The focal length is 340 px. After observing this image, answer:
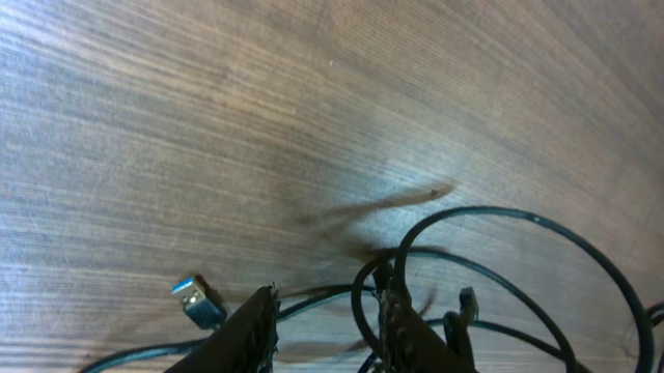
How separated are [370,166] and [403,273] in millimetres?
74

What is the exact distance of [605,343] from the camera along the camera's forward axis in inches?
16.30

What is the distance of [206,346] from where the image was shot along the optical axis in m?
0.06

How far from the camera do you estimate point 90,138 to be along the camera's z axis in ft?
0.46

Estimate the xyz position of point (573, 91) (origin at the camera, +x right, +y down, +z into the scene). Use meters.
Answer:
(0.197, -0.079, 0.272)

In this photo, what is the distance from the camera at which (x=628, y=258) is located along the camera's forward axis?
386 mm

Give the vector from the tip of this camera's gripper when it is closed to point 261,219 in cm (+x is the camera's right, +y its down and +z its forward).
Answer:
(-3.7, -1.7, 8.7)

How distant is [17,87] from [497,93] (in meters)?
0.26

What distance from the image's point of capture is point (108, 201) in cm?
14.9

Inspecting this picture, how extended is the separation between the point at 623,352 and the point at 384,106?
50.7 cm

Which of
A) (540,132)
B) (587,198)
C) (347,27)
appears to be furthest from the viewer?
(587,198)

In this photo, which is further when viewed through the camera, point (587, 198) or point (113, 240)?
point (587, 198)

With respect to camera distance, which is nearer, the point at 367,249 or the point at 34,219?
the point at 34,219

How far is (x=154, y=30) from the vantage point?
0.14 metres

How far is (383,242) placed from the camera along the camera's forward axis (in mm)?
223

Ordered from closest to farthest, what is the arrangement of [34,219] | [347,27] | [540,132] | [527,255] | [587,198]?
[34,219], [347,27], [540,132], [527,255], [587,198]

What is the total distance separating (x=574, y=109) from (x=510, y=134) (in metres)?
0.08

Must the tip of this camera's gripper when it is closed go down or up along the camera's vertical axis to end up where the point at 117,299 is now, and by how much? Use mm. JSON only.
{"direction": "down", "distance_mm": 20}

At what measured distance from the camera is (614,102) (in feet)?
0.99

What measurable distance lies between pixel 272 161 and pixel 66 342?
5.05 inches

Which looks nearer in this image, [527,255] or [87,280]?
[87,280]

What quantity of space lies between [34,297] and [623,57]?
44.1 centimetres

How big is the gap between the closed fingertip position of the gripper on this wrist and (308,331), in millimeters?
132

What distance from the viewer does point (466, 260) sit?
26.1 centimetres

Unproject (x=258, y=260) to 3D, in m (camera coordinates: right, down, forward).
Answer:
(-0.041, 0.041, 0.187)

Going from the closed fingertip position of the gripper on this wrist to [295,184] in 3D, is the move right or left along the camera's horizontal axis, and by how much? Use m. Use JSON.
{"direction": "left", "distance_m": 0.020}

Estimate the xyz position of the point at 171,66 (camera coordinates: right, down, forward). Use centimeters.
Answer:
(-7.1, -5.4, 14.8)
